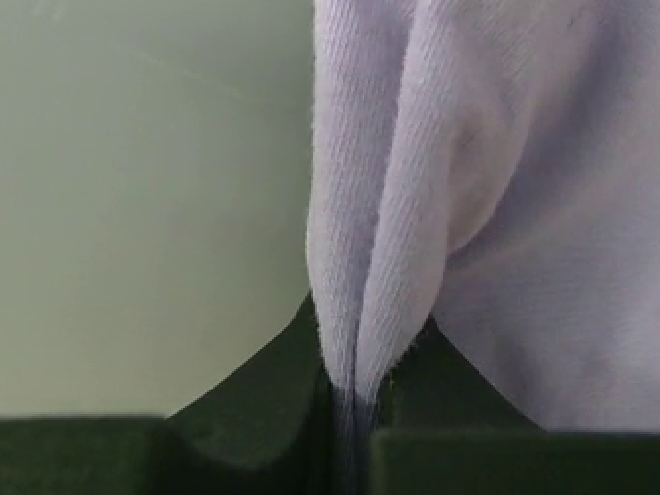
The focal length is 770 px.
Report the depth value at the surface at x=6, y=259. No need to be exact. 19 cm.
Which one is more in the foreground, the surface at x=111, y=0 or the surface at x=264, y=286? The surface at x=111, y=0.
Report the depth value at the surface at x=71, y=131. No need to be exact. 18 cm.
